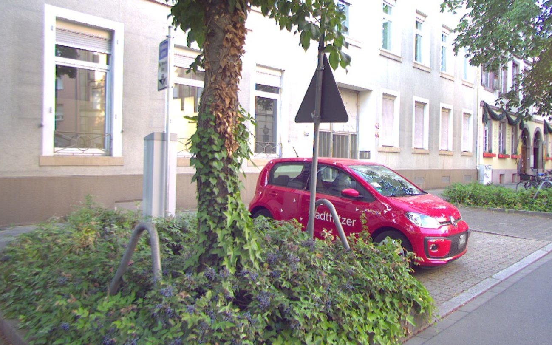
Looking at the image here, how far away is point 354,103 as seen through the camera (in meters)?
15.2

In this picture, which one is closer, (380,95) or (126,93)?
(126,93)

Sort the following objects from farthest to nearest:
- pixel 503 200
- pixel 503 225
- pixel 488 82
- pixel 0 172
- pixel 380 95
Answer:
pixel 488 82
pixel 380 95
pixel 503 200
pixel 503 225
pixel 0 172

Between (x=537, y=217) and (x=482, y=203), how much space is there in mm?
2164

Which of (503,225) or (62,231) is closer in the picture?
(62,231)

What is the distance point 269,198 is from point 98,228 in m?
2.73

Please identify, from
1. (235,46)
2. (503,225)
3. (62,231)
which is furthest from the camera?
(503,225)

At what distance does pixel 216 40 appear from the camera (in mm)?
3255

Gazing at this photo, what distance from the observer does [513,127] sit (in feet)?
83.8

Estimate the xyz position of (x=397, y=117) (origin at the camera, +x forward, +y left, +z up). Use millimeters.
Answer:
(16180, -4742, 2091)

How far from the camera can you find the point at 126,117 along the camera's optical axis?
8837mm

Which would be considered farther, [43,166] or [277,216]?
[43,166]

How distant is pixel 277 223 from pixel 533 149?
94.3 ft

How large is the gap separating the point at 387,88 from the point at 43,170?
38.5 ft

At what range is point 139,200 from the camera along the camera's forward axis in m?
5.95

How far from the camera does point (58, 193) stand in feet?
26.0

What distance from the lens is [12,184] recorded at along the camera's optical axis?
7439mm

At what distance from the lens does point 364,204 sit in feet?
18.9

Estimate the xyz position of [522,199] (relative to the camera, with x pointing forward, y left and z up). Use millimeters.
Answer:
(12211, -7338, -780)

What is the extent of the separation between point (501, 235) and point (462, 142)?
42.9 ft

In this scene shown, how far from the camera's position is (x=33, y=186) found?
25.2 ft

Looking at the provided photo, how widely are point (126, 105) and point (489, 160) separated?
2057 cm

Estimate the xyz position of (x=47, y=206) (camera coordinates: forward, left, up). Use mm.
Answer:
(7829, 4096, -586)
